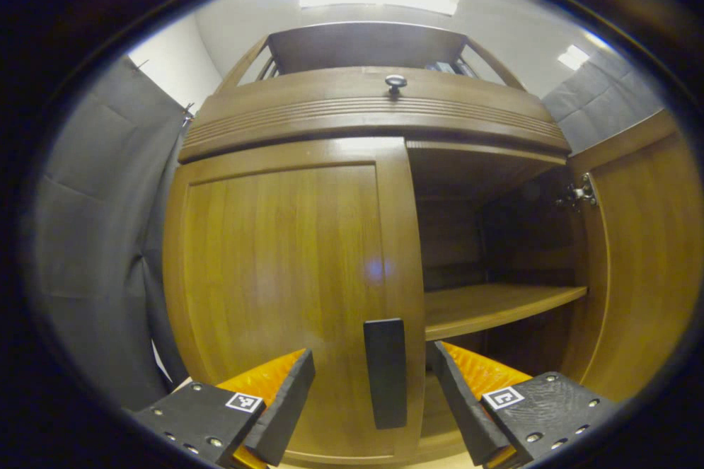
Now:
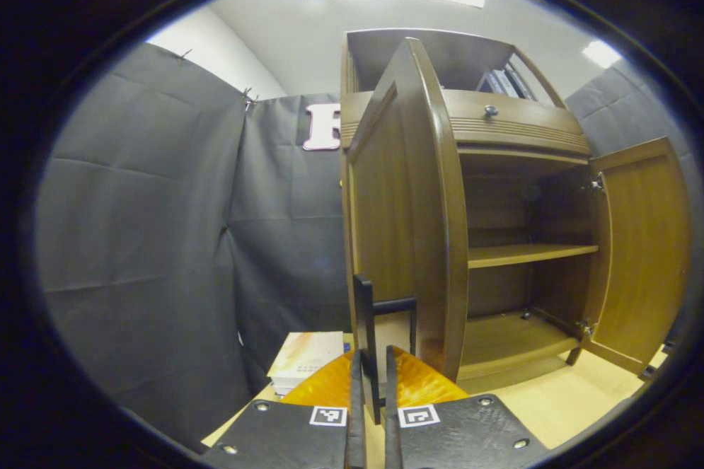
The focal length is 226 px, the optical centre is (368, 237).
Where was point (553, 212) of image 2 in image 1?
[519, 240]
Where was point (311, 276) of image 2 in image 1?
hidden
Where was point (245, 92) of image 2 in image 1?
[187, 107]
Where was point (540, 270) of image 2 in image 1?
hidden
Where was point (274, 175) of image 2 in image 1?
hidden
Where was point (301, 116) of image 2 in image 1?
hidden
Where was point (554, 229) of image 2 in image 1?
[520, 264]
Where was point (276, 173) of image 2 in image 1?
hidden
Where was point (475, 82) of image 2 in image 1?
hidden
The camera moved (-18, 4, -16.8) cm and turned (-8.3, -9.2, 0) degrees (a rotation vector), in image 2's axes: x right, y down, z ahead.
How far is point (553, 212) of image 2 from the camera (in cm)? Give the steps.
Same point in image 1: (519, 240)
Lens distortion: too large to triangulate
Depth by eye: about 53.5 cm
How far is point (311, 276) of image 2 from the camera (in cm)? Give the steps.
Same point in image 1: hidden, so can't triangulate
Depth by eye: about 95.6 cm
